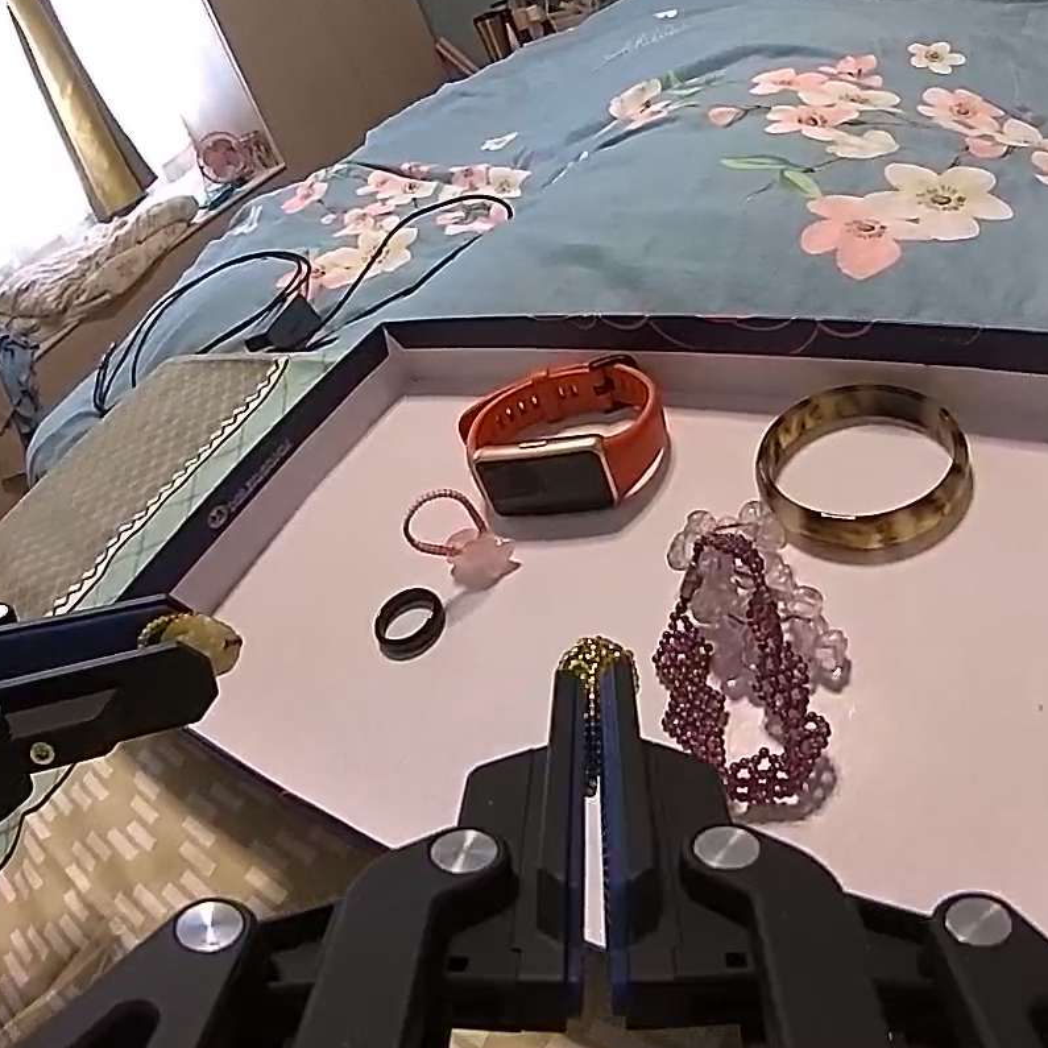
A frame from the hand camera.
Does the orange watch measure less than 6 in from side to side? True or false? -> True
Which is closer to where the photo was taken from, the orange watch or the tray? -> tray
